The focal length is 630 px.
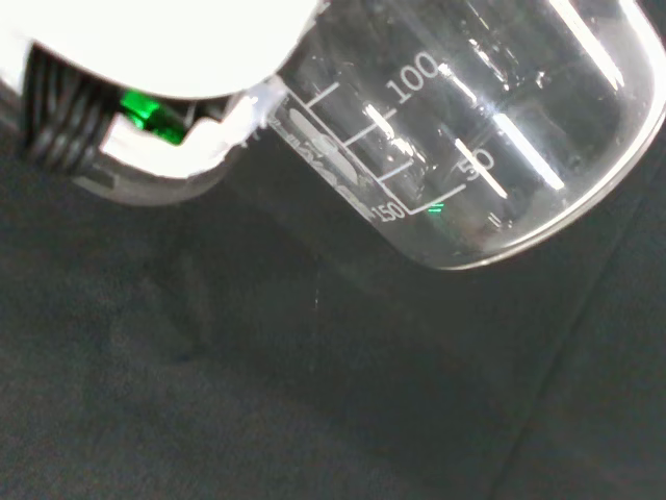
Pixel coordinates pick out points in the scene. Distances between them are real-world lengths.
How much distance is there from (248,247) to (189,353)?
5.0cm

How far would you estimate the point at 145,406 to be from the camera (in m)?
0.255

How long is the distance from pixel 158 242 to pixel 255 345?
6.2 centimetres

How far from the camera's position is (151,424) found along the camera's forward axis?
0.842 ft

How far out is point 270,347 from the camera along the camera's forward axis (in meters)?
0.280

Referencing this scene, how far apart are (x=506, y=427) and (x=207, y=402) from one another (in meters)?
0.177

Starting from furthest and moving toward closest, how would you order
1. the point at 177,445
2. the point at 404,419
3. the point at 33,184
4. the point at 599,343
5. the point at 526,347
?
the point at 599,343, the point at 526,347, the point at 404,419, the point at 177,445, the point at 33,184

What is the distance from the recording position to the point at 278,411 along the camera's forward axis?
0.285 meters

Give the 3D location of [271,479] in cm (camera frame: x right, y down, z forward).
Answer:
(-2.9, 10.2, 28.6)

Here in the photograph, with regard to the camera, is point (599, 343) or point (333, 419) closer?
point (333, 419)

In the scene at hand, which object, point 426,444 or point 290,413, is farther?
point 426,444

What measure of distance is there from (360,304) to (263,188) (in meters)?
0.074

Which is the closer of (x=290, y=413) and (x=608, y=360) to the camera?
(x=290, y=413)

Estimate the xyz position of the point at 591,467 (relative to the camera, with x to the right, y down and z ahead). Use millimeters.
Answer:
(158, 134, 397)

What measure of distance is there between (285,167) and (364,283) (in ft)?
0.224

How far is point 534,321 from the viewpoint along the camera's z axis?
359mm

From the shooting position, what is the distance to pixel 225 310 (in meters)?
0.267

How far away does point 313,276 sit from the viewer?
287mm

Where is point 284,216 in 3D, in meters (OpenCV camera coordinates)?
(-0.022, -0.015, 0.276)

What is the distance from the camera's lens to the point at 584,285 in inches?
14.80

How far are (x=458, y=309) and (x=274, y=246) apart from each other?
11.1cm

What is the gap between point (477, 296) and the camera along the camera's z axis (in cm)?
33.6

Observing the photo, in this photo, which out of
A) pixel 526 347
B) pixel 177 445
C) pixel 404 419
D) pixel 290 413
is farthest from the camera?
pixel 526 347
